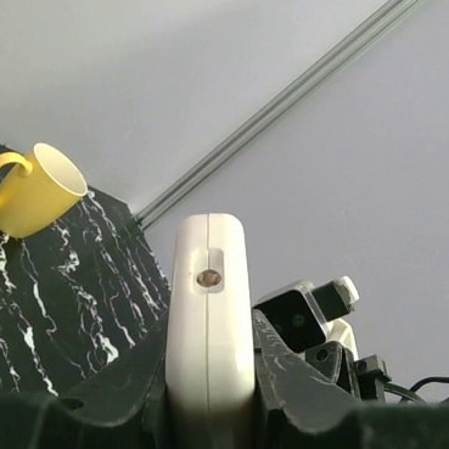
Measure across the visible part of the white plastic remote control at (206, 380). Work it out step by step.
Actual size ≈ 1.6 cm
Opposite edges: (166, 380), (253, 380)
Apparent size = 253 - 166 = 87 px
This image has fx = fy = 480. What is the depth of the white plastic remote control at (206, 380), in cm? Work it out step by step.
Distance = focal length × actual size / apparent size = 480 × 1.6 / 87 = 8.8 cm
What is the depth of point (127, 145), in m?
0.844
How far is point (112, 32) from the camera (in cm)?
65.1
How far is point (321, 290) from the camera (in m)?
0.310
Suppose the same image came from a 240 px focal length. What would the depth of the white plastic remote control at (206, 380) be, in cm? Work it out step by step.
Distance = focal length × actual size / apparent size = 240 × 1.6 / 87 = 4.4 cm
